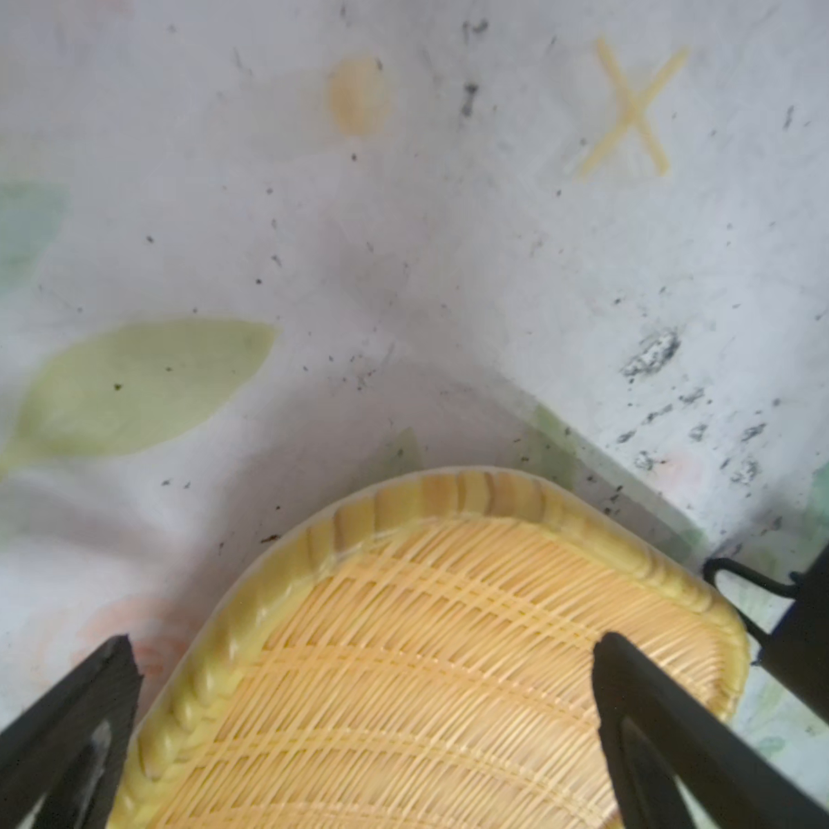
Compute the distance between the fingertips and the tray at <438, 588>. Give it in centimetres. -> Approx. 3.8 centimetres
